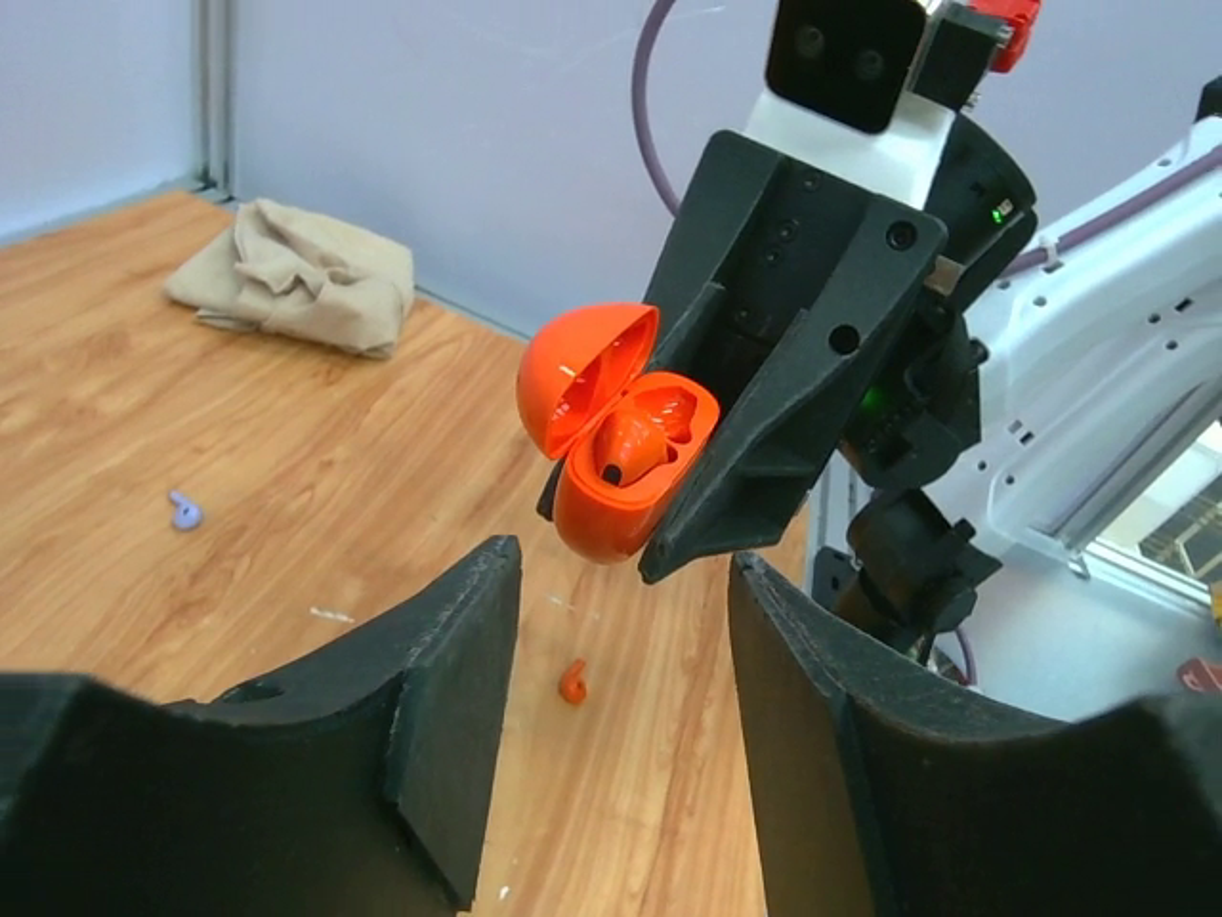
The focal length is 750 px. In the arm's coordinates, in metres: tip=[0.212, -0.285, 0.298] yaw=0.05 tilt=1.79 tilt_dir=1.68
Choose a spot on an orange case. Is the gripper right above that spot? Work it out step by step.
Orange case: at (631, 430)
Spot straight below the gripper: (619, 558)
Gap right in the picture ≈ -0.003 m
Gap up in the picture ≈ 0.014 m
Picture right, in the arm's axes = (cos(yaw), sin(yaw)) = (cos(0.05), sin(0.05)) = (0.999, 0.050)
Picture up, in the arm's axes = (-sin(yaw), cos(yaw)) = (-0.050, 0.999)
Move = gap right * picture right + gap up * picture up = -0.003 * (0.999, 0.050) + 0.014 * (-0.050, 0.999) = (-0.004, 0.014) m
Target = tip + move = (0.212, -0.285) + (-0.004, 0.014) = (0.208, -0.271) m
Length of the move = sqrt((-0.004)^2 + 0.014^2) = 0.015 m
Lined up (within 0.02 m)? 0.015 < 0.02, so yes
